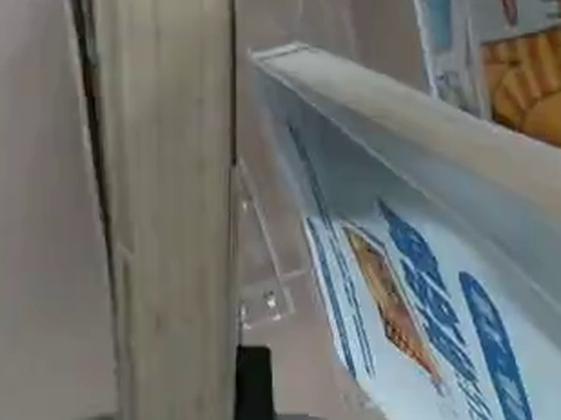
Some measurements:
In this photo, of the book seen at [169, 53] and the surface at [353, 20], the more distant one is the surface at [353, 20].
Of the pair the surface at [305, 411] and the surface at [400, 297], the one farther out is the surface at [305, 411].
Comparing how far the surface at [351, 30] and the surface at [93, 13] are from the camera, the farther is the surface at [351, 30].
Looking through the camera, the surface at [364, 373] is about 339 millimetres away.
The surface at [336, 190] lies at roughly 246 millimetres from the camera.
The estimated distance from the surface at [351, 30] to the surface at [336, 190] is 155 millimetres.
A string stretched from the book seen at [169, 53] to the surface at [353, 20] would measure 317 millimetres.
